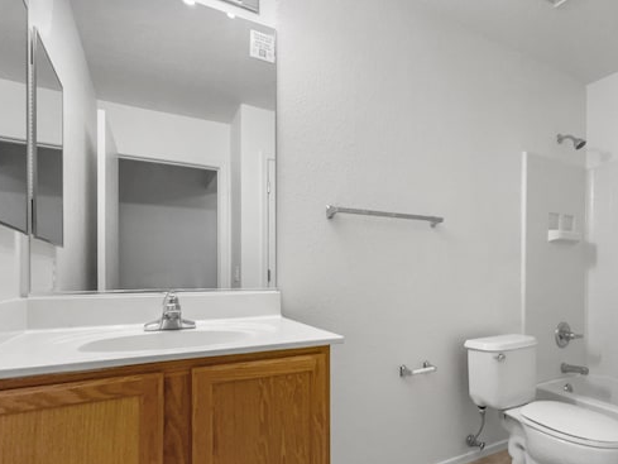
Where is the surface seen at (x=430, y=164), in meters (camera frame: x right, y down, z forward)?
(0.63, -0.35, 1.92)

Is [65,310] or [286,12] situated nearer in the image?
[65,310]

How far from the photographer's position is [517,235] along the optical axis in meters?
2.19

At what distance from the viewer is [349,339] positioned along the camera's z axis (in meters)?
1.69

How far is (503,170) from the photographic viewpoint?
214cm

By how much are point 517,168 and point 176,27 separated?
196 cm

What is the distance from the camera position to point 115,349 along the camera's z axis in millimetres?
1186

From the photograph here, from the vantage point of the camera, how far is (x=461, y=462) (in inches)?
77.4

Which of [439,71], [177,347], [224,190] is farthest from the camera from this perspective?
[439,71]

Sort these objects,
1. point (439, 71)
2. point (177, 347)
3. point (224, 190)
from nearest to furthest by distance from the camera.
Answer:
point (177, 347) < point (224, 190) < point (439, 71)

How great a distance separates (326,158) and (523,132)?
1410 millimetres

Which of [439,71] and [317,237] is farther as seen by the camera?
[439,71]

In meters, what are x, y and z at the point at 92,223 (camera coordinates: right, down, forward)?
(-0.72, -0.03, 1.37)

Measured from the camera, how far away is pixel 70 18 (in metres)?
1.32

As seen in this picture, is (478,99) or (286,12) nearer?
(286,12)

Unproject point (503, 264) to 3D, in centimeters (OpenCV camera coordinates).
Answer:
(114, 19, 214)

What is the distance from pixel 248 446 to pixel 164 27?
4.57 feet

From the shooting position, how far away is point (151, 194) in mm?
1431

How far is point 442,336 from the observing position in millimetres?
1927

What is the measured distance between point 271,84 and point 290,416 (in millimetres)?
1204

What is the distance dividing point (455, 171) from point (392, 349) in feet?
3.23

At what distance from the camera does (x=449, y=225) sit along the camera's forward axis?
196 centimetres

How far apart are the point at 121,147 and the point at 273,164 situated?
53cm
